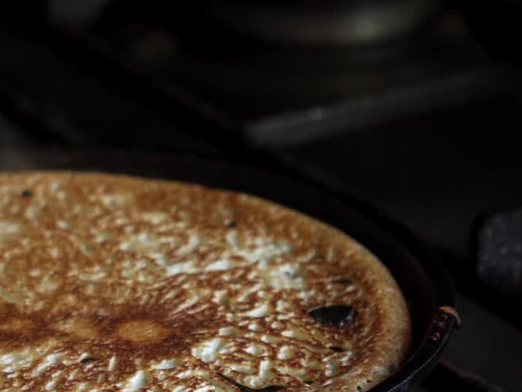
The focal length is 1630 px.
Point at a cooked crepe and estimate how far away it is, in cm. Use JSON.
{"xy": [80, 314], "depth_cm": 51.7}
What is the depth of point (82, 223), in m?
0.577
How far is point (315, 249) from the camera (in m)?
0.548
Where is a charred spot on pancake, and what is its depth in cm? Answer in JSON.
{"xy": [249, 388], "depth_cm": 47.7}
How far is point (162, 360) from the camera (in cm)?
48.9
